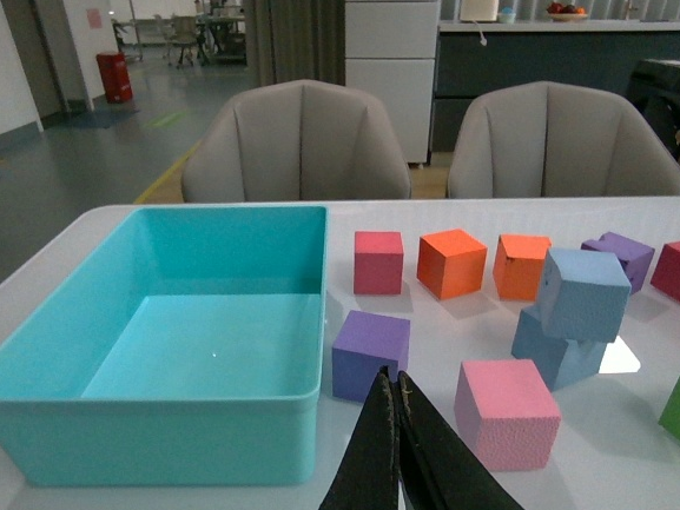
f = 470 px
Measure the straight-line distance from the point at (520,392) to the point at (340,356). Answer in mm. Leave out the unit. 147
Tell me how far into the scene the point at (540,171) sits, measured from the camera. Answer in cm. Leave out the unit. 107.5
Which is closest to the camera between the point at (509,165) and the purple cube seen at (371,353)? purple cube seen at (371,353)
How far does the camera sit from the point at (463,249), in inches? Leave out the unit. 22.1
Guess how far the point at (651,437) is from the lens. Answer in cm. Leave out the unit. 39.4
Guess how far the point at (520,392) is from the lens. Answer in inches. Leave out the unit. 13.9
